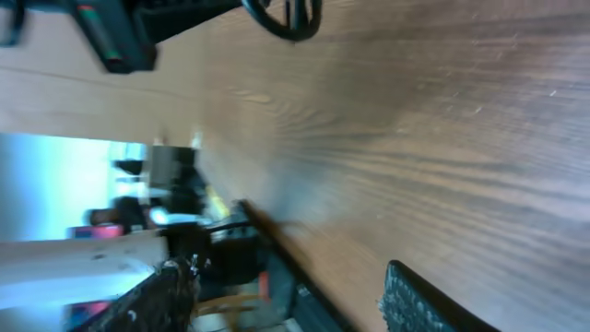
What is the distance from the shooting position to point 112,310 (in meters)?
0.06

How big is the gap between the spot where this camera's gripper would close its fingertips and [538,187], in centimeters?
17.4

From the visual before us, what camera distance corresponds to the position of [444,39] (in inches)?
9.29

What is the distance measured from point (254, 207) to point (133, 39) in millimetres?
412

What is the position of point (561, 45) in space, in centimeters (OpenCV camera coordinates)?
(15.8, -7.0, 17.4)

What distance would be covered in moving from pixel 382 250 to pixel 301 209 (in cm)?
14.2

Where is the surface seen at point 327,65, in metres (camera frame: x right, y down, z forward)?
(0.043, -0.122, 0.365)

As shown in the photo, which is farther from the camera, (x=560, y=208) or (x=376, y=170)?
(x=376, y=170)

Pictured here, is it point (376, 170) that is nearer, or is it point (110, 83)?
point (376, 170)

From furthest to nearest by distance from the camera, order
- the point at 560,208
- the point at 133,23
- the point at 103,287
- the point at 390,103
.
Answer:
the point at 103,287 > the point at 390,103 > the point at 560,208 > the point at 133,23

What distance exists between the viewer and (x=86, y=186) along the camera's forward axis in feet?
9.99

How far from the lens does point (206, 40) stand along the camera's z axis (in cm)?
85.4

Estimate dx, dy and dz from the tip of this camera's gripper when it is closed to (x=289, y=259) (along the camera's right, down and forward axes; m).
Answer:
(-0.004, 0.095, 0.313)

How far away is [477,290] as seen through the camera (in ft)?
0.68

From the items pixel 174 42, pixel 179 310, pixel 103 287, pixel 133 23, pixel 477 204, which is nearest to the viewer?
pixel 179 310

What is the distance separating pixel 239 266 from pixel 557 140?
1.215 ft

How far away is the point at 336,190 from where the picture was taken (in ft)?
1.12

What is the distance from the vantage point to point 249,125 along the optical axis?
57.0cm

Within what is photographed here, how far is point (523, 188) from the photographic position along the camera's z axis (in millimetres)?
187

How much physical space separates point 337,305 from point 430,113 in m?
0.23

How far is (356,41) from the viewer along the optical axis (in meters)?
0.32

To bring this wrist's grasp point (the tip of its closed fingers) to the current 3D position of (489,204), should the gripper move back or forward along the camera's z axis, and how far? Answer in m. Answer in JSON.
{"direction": "forward", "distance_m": 0.109}

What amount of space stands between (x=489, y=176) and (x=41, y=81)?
35.83 inches

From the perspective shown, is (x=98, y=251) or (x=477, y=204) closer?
(x=477, y=204)

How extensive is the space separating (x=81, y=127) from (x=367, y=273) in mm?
808

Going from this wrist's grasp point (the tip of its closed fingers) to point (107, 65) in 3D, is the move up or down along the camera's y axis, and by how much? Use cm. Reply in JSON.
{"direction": "up", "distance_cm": 8.7}

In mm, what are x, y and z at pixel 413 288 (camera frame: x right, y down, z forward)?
(30, 31, 74)
